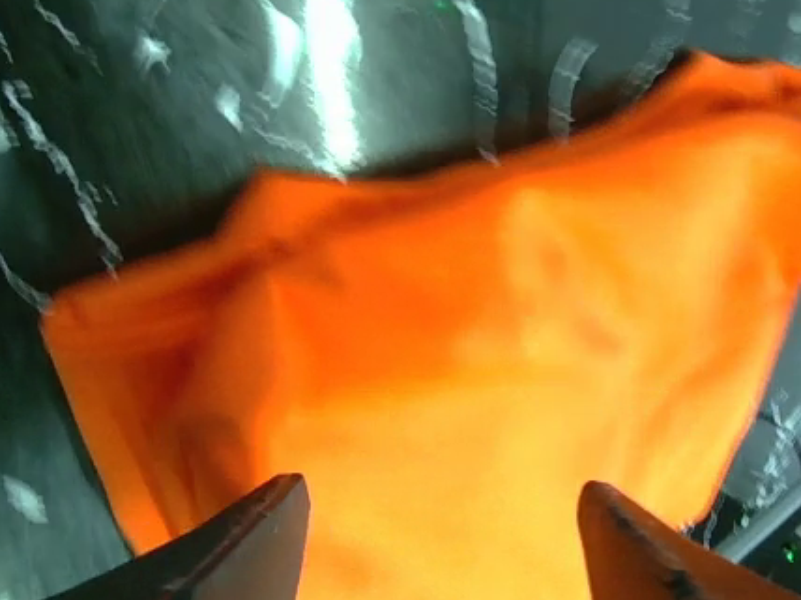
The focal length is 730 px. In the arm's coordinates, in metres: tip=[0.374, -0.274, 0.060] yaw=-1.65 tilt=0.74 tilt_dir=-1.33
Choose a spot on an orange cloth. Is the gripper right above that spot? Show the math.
Orange cloth: at (455, 344)
Spot straight below the gripper: (367, 429)
Offset right in the image ≈ 0.023 m
Offset up in the image ≈ 0.016 m
Image right, in the arm's axes = (cos(yaw), sin(yaw)) = (cos(-1.65), sin(-1.65)) = (-0.079, -0.997)
Image up, in the arm's axes = (-sin(yaw), cos(yaw)) = (0.997, -0.079)
Move = offset right × image right + offset up × image up = 0.023 × (-0.079, -0.997) + 0.016 × (0.997, -0.079) = (0.014, -0.024) m
Goal = tip + move = (0.374, -0.274) + (0.014, -0.024) = (0.388, -0.298) m
Length of the move = √(0.014² + (-0.024)²) = 0.028 m
Lined up (within 0.02 m)? 0.028 ≥ 0.02, so no
